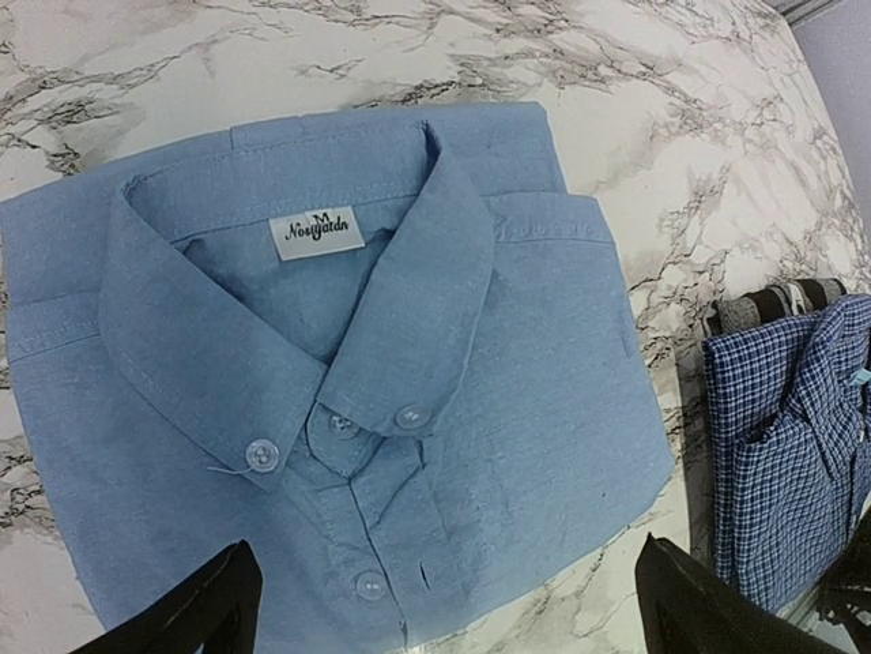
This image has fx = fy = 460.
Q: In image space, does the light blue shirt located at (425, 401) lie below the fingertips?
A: no
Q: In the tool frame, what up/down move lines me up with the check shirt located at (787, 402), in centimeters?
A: 4.1 down
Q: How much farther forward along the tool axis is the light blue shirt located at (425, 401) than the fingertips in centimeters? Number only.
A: 7.2
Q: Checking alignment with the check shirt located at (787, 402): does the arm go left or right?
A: right
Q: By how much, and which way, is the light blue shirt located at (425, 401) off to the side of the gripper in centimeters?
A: 0.8 left
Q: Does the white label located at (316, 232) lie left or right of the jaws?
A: left
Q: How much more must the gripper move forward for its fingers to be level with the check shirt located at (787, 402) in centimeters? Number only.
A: 12.3
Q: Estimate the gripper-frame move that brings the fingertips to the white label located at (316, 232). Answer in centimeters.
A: 4.8 left, 5.4 up and 10.0 forward
